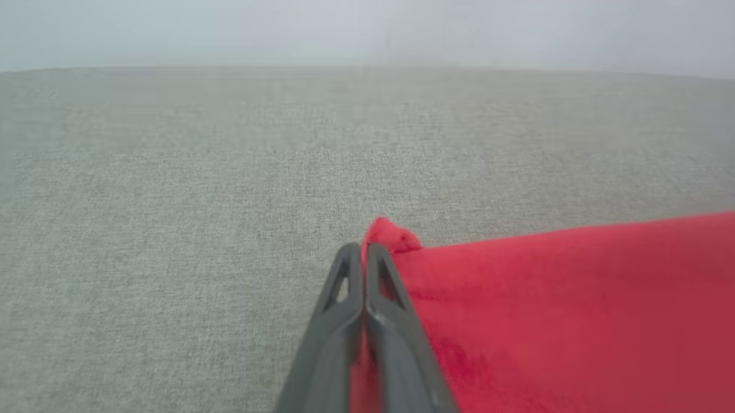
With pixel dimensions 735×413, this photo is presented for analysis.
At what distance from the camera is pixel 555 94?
0.932 feet

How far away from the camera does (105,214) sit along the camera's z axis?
0.17m

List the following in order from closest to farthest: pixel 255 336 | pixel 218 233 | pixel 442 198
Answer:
pixel 255 336 → pixel 218 233 → pixel 442 198

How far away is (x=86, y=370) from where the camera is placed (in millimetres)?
122

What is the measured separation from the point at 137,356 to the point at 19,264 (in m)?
0.08

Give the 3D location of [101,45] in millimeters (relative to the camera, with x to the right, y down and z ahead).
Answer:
(-291, -178, 395)

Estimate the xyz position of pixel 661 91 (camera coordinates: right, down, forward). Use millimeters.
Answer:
(240, -93, 309)

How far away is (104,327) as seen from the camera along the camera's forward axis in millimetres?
133

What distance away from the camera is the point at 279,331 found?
5.41 inches

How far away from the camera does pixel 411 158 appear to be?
211 millimetres

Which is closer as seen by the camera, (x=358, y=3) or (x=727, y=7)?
(x=358, y=3)

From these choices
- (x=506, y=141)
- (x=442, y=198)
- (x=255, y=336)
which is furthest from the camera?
(x=506, y=141)

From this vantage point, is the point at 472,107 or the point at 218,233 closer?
the point at 218,233

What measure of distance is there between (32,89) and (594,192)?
1.203ft

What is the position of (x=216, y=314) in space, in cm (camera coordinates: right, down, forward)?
(-6.1, 4.3, 14.0)

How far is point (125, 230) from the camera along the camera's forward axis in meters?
0.16

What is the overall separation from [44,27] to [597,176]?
1.726 ft

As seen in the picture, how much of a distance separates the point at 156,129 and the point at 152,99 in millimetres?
36

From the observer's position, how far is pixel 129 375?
122 mm

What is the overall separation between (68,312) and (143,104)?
147 mm

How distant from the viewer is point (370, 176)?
198 mm

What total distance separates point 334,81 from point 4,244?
210 millimetres

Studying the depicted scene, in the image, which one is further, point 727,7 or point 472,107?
point 727,7
